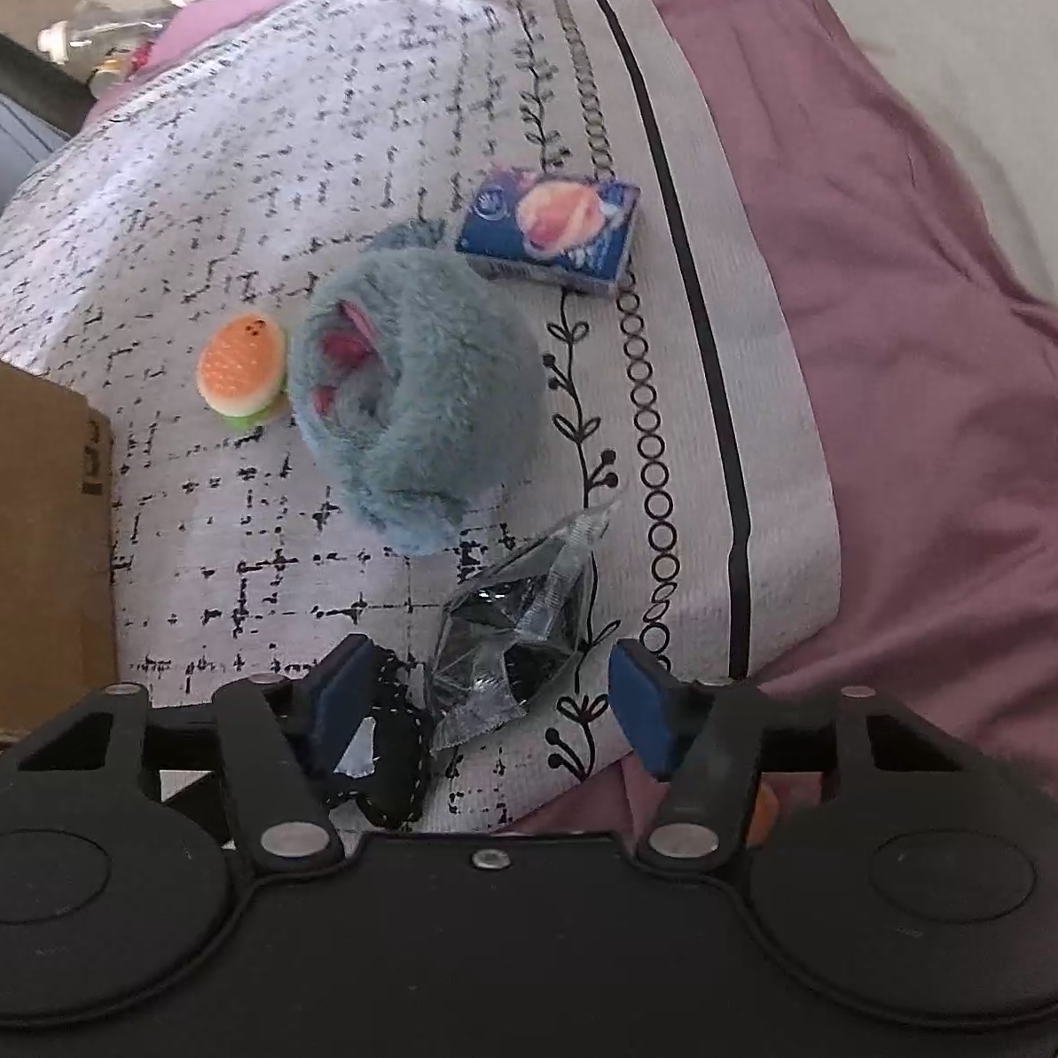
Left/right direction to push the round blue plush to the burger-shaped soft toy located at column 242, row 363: left.
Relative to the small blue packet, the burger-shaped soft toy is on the left in the image.
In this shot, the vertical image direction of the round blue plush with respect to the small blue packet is down.
